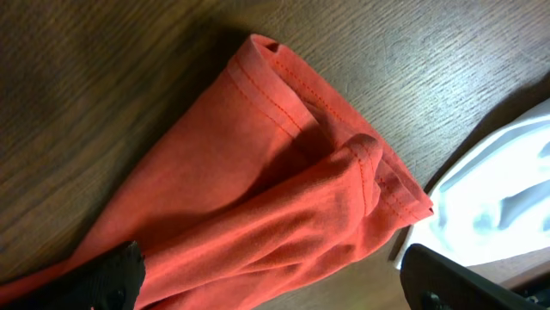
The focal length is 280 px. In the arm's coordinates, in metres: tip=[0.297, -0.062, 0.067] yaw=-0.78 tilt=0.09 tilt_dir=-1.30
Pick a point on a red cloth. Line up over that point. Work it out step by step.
Red cloth: pixel (271, 190)
Spot straight below the gripper: (263, 170)
Error right in the image ≈ 0.004 m
Error up in the image ≈ -0.009 m
Image right, in the arm's axes = (cos(yaw), sin(yaw)) = (cos(-0.78), sin(-0.78)) = (0.711, -0.703)
Image up, in the arm's axes = (-sin(yaw), cos(yaw)) = (0.703, 0.711)
Move = error right · image right + error up · image up = 0.004 · (0.711, -0.703) + (-0.009) · (0.703, 0.711) = (-0.003, -0.009) m
New position = tip + move = (0.297, -0.062) + (-0.003, -0.009) = (0.294, -0.071) m
Distance to move = √((-0.003)² + (-0.009)²) = 0.009 m
Lined up already (within 0.02 m)? 0.009 < 0.02, so yes
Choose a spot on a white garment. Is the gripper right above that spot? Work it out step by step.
White garment: pixel (487, 226)
Spot straight below the gripper: (263, 170)
Error right in the image ≈ 0.157 m
Error up in the image ≈ -0.059 m
Image right, in the arm's axes = (cos(yaw), sin(yaw)) = (cos(-0.78), sin(-0.78)) = (0.711, -0.703)
Image up, in the arm's axes = (-sin(yaw), cos(yaw)) = (0.703, 0.711)
Move = error right · image right + error up · image up = 0.157 · (0.711, -0.703) + (-0.059) · (0.703, 0.711) = (0.070, -0.152) m
New position = tip + move = (0.297, -0.062) + (0.070, -0.152) = (0.367, -0.214) m
Distance to move = √(0.070² + (-0.152)²) = 0.167 m
Lined up (within 0.02 m)? 0.167 ≥ 0.02, so no
